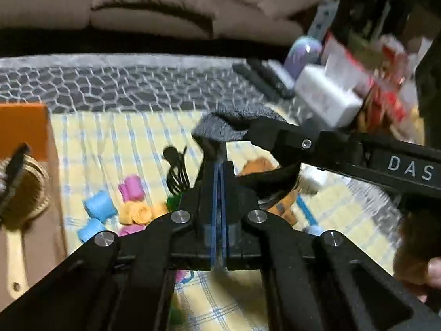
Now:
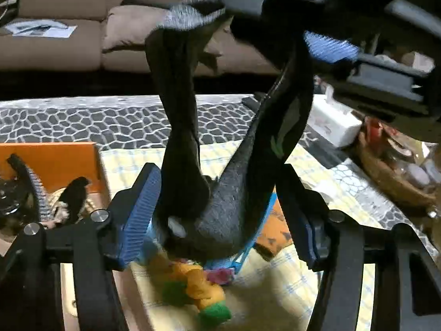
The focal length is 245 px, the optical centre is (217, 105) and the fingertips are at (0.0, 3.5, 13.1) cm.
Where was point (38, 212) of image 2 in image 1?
out of view
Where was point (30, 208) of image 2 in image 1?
out of view
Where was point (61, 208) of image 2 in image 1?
out of view
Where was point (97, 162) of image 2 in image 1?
[46, 127]
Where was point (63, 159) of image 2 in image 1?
[12, 123]
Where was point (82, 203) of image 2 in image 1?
[16, 174]
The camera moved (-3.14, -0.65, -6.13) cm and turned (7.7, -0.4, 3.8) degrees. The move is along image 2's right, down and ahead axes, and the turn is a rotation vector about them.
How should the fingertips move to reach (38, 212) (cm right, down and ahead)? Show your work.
Match in image 1: out of view, so can't triangulate
Depth ≈ 19.4 cm
Right of the camera ≈ -19.5 cm
Down from the camera ≈ 11.6 cm
Offset = (right, down, depth) − fingertips = (-19.5, 11.6, 19.4) − (0.0, 3.5, 13.1) = (-19.5, 8.1, 6.3) cm
Is that point where the fingertips would close? no
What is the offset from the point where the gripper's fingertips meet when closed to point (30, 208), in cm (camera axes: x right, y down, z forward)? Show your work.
Match in image 1: out of view, so can't triangulate
Depth ≈ 20.4 cm
Right of the camera ≈ -21.8 cm
Down from the camera ≈ 11.9 cm
Offset = (right, down, depth) − fingertips = (-21.8, 11.9, 20.4) − (0.0, 3.5, 13.1) = (-21.8, 8.4, 7.3) cm
Is that point where the fingertips would close? no
